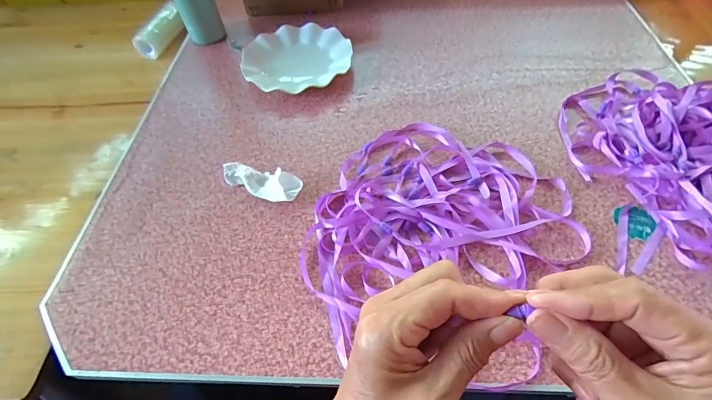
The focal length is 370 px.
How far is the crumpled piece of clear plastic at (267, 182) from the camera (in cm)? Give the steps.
Edge pixels: (223, 177), (303, 187)
Physical span ≈ 10.4 cm
Span in pixels = sqrt((303 - 223)^2 + (187 - 177)^2) = 81 px
Depth = focal length * physical span / span in pixels = 370 * 10.4 / 81 = 47.5 cm
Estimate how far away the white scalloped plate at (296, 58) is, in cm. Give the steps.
Edge pixels: (242, 71), (352, 44)
Physical span ≈ 19.4 cm
Span in pixels = sqrt((352 - 242)^2 + (71 - 44)^2) = 113 px
Depth = focal length * physical span / span in pixels = 370 * 19.4 / 113 = 63.5 cm
